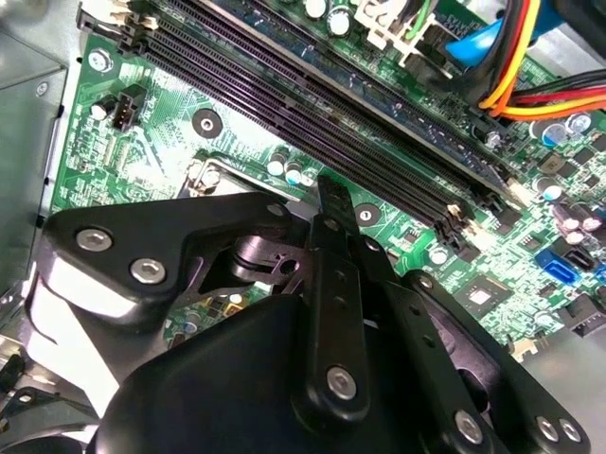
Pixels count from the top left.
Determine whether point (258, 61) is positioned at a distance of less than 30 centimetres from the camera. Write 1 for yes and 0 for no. 1
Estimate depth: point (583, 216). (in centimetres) The depth is 14.3 centimetres.
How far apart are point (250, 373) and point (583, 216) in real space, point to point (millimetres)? About 144 millimetres.
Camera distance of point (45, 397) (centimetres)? Somewhere near 16.8 centimetres.
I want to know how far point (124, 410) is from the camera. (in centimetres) Looks like 5.2 centimetres.
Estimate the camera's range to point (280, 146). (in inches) It's about 5.9 inches away.
